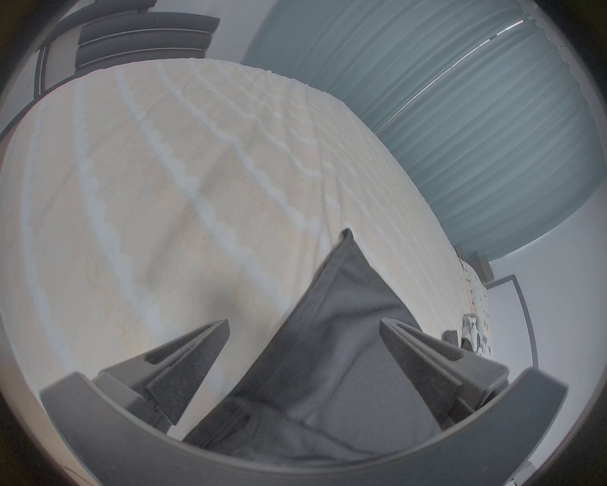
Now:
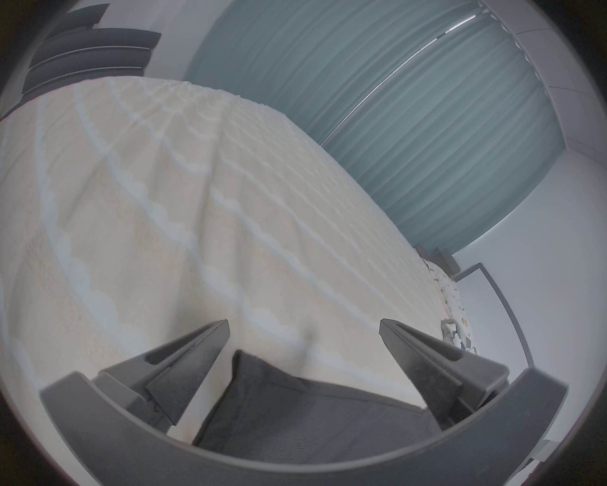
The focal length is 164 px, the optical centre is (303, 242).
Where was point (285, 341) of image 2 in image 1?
[359, 244]
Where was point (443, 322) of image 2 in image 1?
[465, 315]
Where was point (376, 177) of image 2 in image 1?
[426, 170]
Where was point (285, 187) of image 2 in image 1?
[355, 165]
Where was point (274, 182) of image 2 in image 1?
[348, 159]
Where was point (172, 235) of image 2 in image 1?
[306, 175]
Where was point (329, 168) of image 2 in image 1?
[383, 156]
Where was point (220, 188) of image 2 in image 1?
[322, 157]
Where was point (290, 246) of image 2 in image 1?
[360, 199]
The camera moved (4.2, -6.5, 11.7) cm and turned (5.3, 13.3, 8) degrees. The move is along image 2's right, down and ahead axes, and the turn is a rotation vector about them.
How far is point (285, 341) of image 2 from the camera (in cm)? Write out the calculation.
Same point in image 1: (359, 244)
Lens distortion: too large to triangulate
Depth ≈ 12.3 cm
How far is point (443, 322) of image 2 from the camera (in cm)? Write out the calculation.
Same point in image 1: (465, 315)
Lens distortion: too large to triangulate
Depth ≈ 54.6 cm
